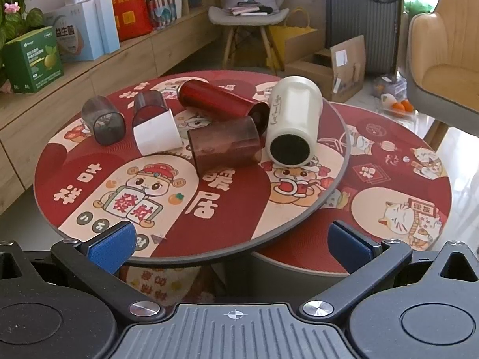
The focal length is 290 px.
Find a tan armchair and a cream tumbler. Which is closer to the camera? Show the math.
Tan armchair: at (474, 34), depth ≈ 68.7 cm
Cream tumbler: at (295, 100), depth ≈ 40.2 cm
Comparison: 40.2 < 68.7
Answer: cream tumbler
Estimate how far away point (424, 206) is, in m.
0.382
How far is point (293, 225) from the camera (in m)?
0.320
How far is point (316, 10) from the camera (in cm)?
172.9
